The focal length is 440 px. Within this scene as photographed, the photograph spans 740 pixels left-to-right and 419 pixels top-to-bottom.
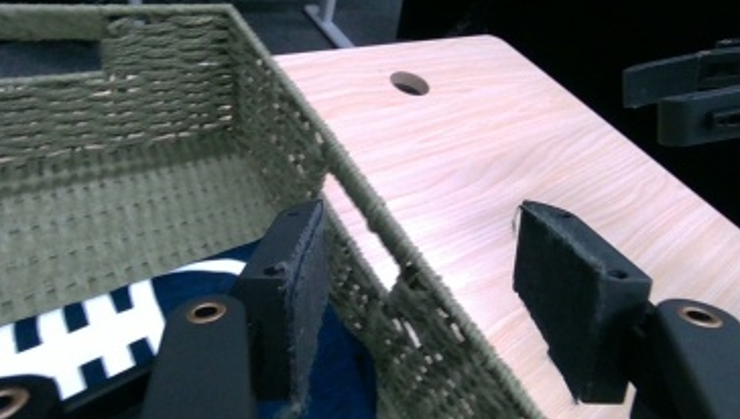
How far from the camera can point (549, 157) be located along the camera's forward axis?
0.508 m

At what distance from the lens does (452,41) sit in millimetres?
646

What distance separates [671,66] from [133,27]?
339 millimetres

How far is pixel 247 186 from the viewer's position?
0.358 meters

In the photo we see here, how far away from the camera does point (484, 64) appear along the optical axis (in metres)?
0.625

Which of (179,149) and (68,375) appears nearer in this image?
(68,375)

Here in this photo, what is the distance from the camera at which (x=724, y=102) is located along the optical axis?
0.197m

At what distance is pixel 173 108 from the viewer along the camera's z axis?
35.3 cm

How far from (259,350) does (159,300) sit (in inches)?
6.91

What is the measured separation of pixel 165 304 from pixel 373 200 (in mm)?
116

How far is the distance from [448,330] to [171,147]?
0.925ft

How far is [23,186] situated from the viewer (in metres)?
0.312

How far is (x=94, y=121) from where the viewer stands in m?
0.329

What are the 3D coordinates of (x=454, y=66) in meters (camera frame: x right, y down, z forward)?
(0.115, -0.195, 0.597)

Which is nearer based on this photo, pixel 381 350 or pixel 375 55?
pixel 381 350

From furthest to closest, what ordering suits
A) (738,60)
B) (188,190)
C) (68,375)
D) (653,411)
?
(188,190) > (738,60) > (68,375) > (653,411)

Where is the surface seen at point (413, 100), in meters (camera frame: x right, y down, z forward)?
(0.051, -0.127, 0.515)
